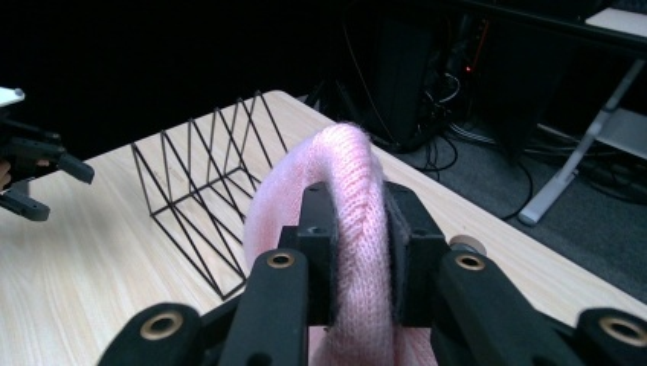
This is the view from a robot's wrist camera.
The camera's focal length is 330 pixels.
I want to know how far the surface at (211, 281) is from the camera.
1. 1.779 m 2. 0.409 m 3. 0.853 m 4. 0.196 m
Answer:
2
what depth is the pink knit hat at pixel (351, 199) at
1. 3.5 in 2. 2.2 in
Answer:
1
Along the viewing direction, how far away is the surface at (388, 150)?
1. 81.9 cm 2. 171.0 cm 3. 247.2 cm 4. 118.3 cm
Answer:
2
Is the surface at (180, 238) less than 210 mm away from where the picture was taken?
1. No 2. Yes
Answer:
1
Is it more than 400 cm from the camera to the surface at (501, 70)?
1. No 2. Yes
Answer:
1
